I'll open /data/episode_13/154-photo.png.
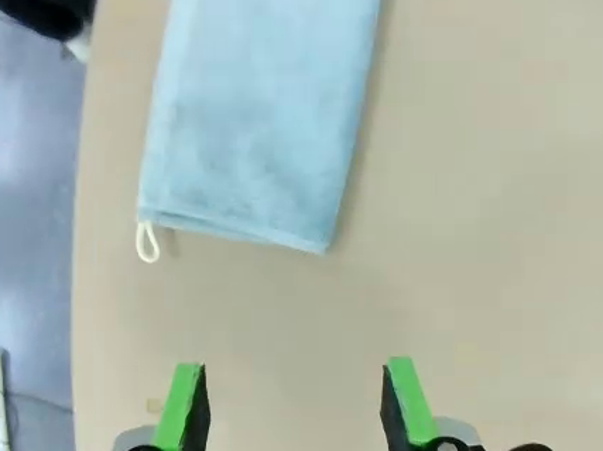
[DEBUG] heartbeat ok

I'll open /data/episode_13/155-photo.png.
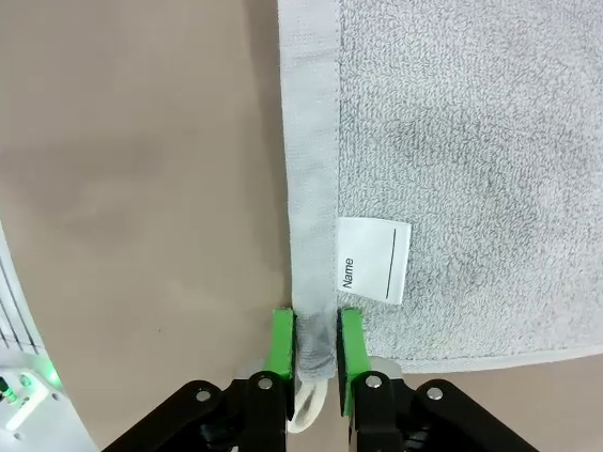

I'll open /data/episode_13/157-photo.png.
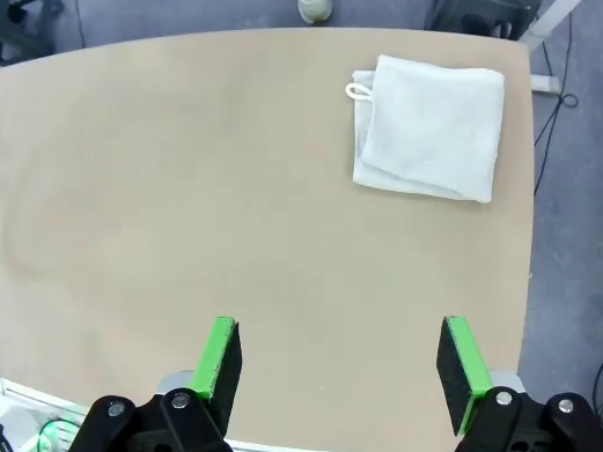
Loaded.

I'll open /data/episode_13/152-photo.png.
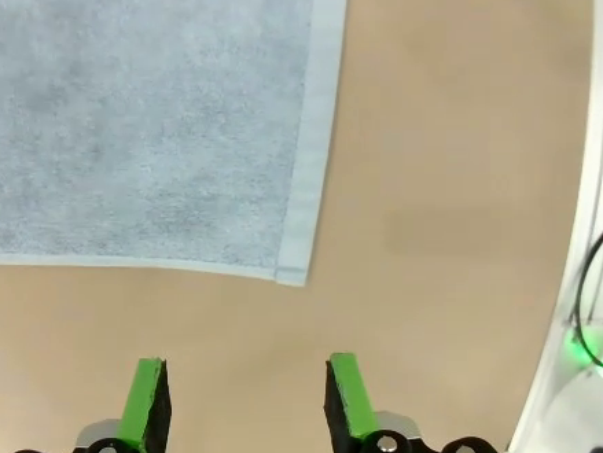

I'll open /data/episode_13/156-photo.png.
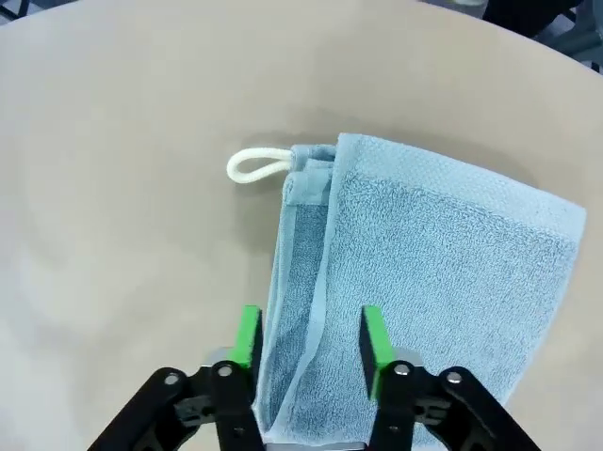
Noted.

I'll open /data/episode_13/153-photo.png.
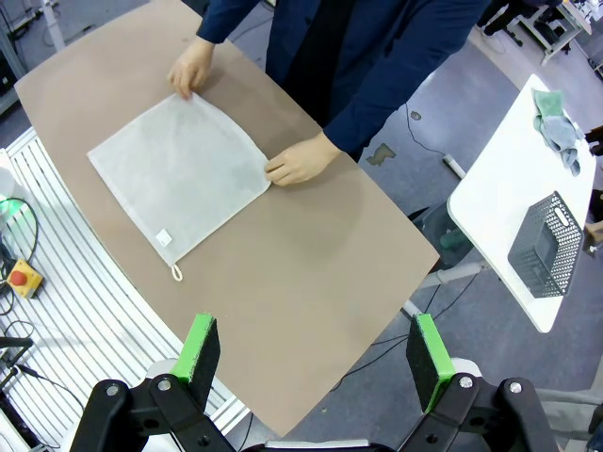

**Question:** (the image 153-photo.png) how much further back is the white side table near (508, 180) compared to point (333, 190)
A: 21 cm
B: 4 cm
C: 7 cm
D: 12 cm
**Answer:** A

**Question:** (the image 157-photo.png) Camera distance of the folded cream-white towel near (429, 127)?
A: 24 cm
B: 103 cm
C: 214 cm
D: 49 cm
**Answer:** D

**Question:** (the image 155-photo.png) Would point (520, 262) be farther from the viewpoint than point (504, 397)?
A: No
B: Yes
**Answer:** A

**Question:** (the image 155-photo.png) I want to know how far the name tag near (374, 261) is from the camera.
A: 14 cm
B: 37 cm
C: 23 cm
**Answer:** A

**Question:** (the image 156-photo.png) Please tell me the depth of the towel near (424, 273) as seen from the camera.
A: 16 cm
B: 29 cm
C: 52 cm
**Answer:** A

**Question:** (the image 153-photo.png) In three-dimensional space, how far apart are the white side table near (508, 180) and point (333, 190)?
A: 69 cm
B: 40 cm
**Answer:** A

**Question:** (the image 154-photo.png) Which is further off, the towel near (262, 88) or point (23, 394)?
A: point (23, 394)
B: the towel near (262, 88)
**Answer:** A

